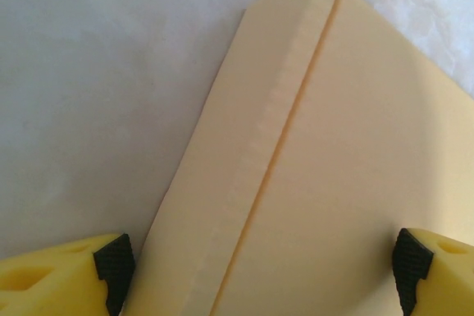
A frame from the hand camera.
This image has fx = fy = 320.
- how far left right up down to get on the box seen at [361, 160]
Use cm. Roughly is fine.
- 3 cm to the right, 3 cm up
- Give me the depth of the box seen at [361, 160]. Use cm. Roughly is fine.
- approx. 8 cm
